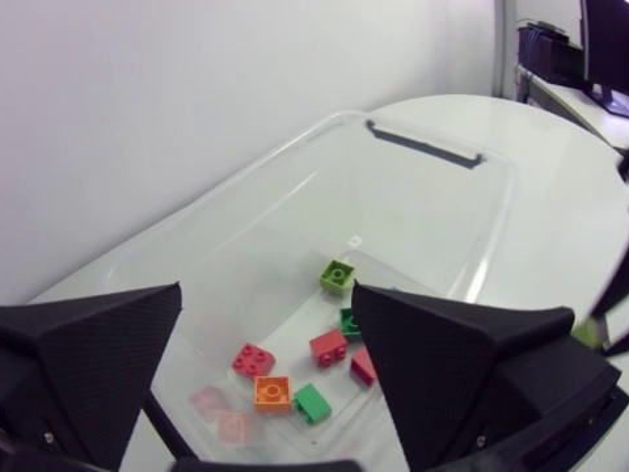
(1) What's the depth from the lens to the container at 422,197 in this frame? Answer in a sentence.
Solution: The container at 422,197 lies at roughly 290 millimetres from the camera.
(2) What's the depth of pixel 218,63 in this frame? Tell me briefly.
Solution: Pixel 218,63 lies at roughly 409 millimetres from the camera.
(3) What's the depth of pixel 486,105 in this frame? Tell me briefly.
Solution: Pixel 486,105 lies at roughly 676 millimetres from the camera.
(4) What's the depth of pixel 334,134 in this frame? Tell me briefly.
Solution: Pixel 334,134 lies at roughly 283 millimetres from the camera.
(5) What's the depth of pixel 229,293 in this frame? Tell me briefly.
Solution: Pixel 229,293 lies at roughly 248 millimetres from the camera.
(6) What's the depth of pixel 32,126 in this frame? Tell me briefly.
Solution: Pixel 32,126 lies at roughly 254 millimetres from the camera.
